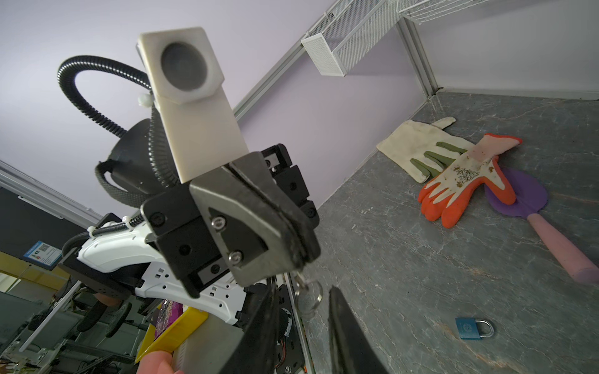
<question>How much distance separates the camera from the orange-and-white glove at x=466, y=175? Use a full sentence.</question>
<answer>The depth of the orange-and-white glove at x=466, y=175 is 43.4 centimetres.</answer>
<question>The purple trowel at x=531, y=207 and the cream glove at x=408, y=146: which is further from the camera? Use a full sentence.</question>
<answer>Given the purple trowel at x=531, y=207 and the cream glove at x=408, y=146, the farther one from the lens is the cream glove.</answer>
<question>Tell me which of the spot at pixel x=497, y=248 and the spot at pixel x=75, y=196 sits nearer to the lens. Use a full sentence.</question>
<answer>Measured from the camera, the closer of the spot at pixel x=497, y=248 and the spot at pixel x=75, y=196 is the spot at pixel x=497, y=248.</answer>
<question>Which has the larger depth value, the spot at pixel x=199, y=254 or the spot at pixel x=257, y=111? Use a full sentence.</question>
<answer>Comparing the spot at pixel x=199, y=254 with the spot at pixel x=257, y=111, the object at greater depth is the spot at pixel x=257, y=111.</answer>
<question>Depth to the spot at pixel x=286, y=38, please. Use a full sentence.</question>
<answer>The camera is separated from the spot at pixel x=286, y=38 by 56.2 centimetres.</answer>
